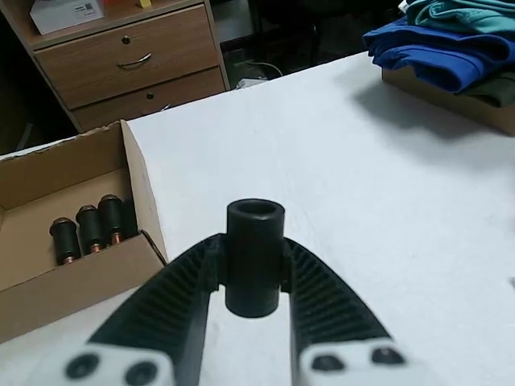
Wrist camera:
Question: How broad is the black sleeve?
Answer: approximately 2.0 cm

Question: What does the black sleeve measure lengthwise?
Answer: approximately 4.3 cm

